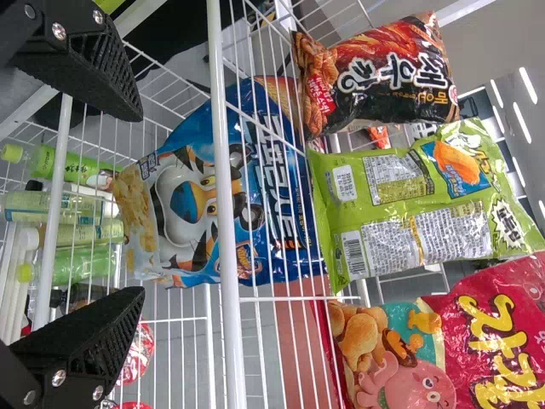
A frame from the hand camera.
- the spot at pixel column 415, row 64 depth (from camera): 384 mm
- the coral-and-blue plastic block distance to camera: Not visible
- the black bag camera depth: 386 mm
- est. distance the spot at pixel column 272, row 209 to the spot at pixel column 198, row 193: 95 mm
